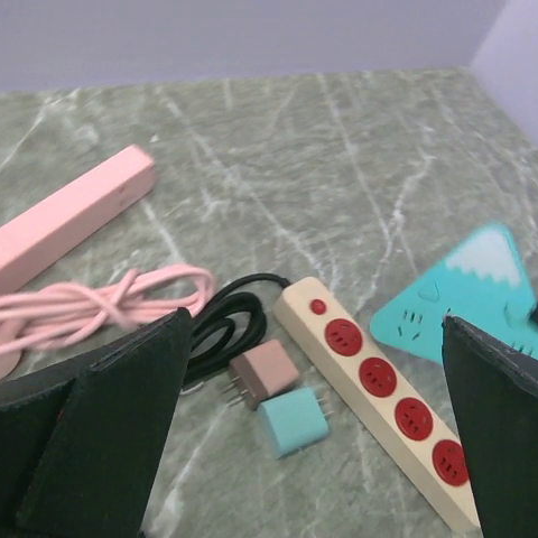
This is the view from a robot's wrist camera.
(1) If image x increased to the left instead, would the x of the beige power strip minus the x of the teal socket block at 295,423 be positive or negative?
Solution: Negative.
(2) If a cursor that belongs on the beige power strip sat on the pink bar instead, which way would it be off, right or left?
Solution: Left.
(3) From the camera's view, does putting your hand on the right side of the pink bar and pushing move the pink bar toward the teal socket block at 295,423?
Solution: No.
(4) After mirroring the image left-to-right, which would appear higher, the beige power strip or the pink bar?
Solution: The pink bar.
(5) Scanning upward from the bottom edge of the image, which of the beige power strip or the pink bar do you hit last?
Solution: The pink bar.
